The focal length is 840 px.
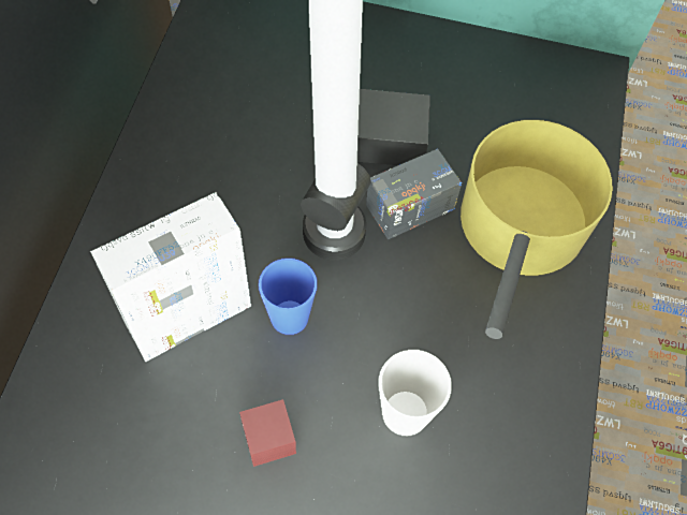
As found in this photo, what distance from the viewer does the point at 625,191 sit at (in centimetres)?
224.3

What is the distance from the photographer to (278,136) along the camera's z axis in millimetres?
1335

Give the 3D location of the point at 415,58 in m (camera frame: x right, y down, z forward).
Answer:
(0.123, -0.337, 1.422)

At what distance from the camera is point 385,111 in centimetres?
128.6

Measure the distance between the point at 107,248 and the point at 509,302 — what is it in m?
0.494

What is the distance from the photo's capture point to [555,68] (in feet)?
4.670

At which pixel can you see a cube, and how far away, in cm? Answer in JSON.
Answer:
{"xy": [268, 432], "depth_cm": 105.1}

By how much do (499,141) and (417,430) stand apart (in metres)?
0.448

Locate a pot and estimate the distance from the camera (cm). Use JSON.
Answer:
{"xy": [535, 200], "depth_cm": 129.1}

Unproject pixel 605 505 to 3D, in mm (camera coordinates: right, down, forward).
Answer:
(581, 550, 1846)

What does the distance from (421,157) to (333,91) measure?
0.332m

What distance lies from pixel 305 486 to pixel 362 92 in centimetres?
59.7

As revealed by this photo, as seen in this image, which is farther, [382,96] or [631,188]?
[631,188]

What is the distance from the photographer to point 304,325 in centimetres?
117.0

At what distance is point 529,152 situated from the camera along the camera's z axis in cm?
128.8

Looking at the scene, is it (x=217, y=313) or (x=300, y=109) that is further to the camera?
(x=300, y=109)

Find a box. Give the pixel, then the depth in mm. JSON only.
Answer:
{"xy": [392, 127], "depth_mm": 1272}

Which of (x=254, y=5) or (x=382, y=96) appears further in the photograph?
(x=254, y=5)

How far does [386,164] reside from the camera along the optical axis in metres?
1.317

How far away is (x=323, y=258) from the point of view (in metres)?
1.228
